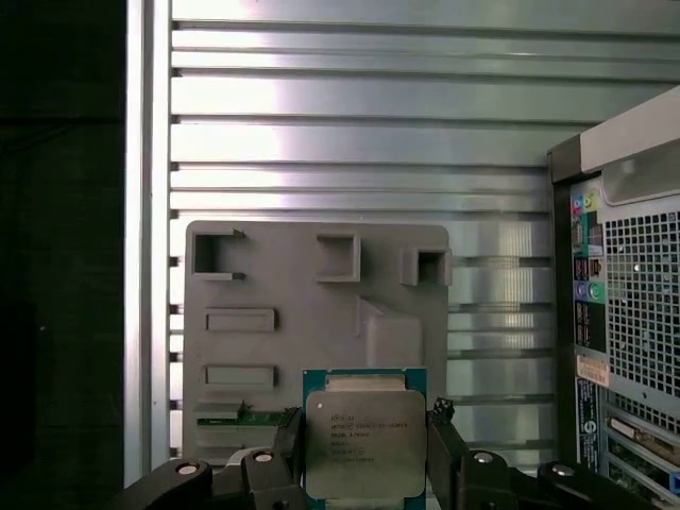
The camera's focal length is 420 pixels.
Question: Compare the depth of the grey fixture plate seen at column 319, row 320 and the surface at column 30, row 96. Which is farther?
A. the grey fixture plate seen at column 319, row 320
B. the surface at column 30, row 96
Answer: B

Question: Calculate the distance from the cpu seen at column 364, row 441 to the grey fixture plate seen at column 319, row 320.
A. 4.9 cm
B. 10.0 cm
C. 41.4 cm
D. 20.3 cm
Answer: D

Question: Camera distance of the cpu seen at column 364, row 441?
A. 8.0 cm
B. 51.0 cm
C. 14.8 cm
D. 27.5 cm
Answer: C

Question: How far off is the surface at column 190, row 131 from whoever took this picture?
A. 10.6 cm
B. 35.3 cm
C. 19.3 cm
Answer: B

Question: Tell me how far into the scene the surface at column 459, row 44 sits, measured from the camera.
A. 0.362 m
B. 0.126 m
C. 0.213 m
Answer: A

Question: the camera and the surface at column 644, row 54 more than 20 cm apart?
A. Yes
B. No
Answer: A

